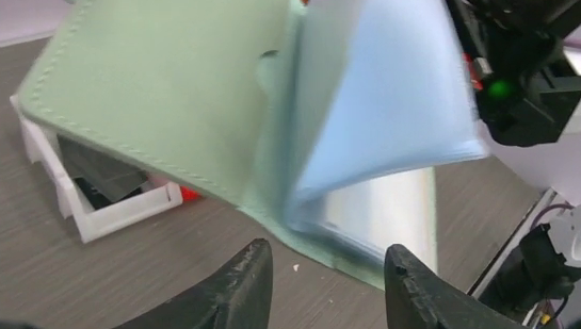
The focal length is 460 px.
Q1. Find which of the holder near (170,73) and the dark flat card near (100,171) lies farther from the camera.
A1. dark flat card

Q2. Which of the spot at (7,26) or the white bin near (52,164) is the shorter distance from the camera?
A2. white bin near (52,164)

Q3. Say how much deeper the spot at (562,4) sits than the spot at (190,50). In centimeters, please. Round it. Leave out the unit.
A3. 14

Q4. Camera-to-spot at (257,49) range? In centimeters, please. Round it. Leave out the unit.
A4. 15

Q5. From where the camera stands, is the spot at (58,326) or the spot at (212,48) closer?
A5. spot at (212,48)

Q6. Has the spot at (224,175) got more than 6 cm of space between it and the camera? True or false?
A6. true

